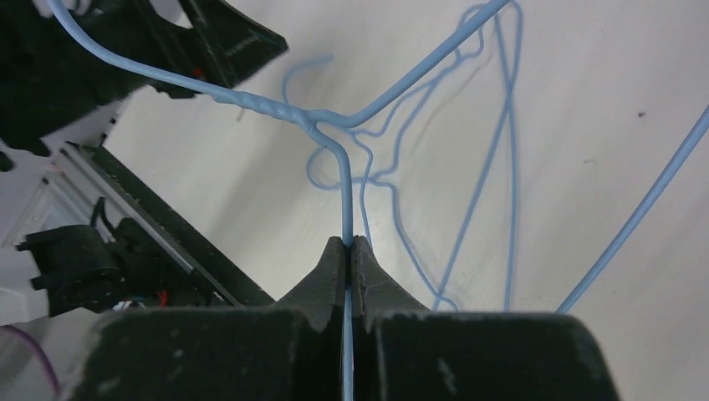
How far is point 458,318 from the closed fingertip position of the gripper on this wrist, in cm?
11.6

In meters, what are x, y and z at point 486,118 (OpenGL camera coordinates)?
(0.141, 0.088, -0.380)

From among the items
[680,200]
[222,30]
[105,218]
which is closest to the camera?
[222,30]

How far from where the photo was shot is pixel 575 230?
1.100 ft

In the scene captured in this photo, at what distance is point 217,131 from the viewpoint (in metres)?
0.50

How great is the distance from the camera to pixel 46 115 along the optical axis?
0.24 meters

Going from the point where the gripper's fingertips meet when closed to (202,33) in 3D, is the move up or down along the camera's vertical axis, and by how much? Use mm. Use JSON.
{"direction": "up", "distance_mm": 138}

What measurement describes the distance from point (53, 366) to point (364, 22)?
0.66m

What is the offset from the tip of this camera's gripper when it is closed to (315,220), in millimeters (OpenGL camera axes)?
(-42, -5, -277)

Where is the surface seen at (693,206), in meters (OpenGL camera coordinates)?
(0.294, -0.004, -0.309)

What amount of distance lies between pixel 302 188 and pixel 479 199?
204mm

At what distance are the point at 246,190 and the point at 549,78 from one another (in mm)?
370

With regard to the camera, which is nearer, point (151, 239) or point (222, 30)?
point (222, 30)

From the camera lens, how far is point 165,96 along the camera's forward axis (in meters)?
0.54

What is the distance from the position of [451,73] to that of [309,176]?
20.1 centimetres

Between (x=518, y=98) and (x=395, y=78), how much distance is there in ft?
0.45

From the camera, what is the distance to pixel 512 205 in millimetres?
357

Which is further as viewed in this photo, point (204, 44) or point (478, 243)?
point (478, 243)

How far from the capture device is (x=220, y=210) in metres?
0.48

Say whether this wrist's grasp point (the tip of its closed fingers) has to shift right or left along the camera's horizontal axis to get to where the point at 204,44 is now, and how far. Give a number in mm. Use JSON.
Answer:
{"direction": "left", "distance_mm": 107}

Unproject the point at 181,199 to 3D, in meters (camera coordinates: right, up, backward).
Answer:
(-0.240, 0.004, -0.503)

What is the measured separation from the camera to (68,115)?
0.809 feet

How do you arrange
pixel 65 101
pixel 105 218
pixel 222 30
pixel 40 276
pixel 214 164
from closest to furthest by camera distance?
pixel 65 101 → pixel 222 30 → pixel 40 276 → pixel 214 164 → pixel 105 218

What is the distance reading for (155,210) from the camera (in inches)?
20.33

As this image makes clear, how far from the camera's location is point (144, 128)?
1.800 ft

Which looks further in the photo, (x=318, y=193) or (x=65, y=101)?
(x=318, y=193)
